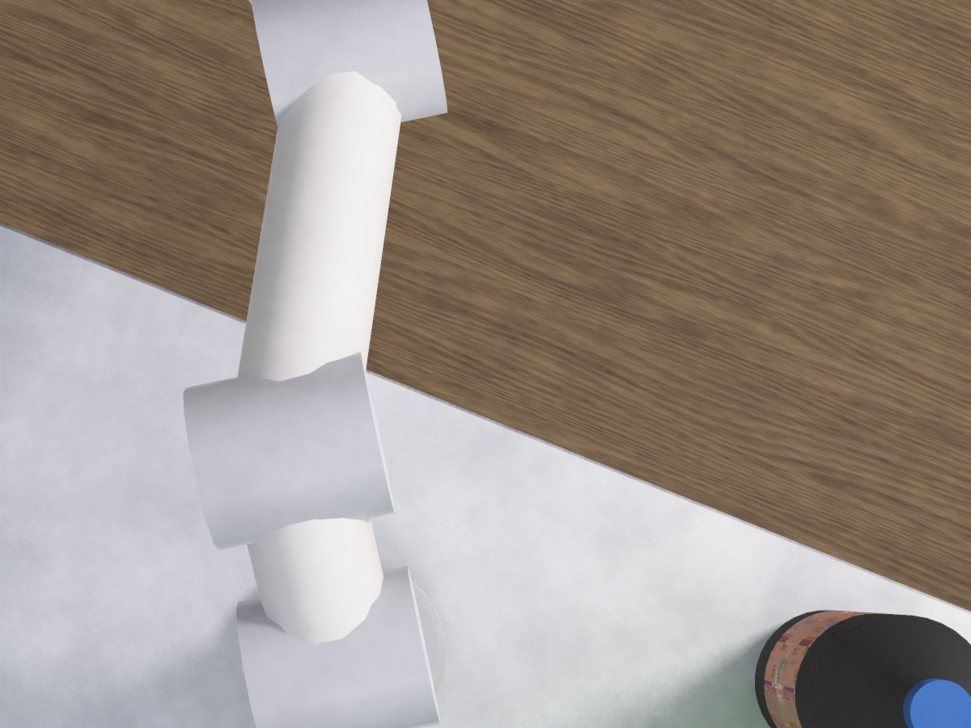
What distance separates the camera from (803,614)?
1303 mm

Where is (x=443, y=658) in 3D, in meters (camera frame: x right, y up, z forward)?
(-0.025, -0.175, 1.271)

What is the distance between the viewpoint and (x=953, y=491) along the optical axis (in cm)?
222.9

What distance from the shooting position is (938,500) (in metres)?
2.228

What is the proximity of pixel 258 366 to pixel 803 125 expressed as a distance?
1.302 metres

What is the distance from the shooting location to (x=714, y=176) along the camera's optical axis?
7.413ft

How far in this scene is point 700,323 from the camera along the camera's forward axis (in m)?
2.243

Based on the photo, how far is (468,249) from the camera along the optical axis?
2248 millimetres

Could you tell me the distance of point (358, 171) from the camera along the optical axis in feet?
3.630

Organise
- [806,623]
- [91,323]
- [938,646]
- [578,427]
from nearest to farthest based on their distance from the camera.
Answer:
[938,646], [806,623], [91,323], [578,427]

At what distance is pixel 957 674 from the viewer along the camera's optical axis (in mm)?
1037

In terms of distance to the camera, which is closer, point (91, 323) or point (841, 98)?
point (91, 323)

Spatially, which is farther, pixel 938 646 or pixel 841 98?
pixel 841 98

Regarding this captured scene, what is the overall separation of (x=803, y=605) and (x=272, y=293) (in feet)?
1.375

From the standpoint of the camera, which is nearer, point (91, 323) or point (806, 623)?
point (806, 623)

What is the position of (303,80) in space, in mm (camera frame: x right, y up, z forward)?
(-95, 148, 1119)

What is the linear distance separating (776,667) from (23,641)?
1.486ft

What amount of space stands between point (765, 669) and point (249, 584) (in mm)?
315

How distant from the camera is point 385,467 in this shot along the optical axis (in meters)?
1.090

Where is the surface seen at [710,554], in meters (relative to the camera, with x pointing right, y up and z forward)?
(0.137, -0.117, 1.312)

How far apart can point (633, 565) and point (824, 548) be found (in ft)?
3.114

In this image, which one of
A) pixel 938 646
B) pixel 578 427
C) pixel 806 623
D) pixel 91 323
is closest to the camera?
pixel 938 646

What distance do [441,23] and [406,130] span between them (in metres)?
0.121
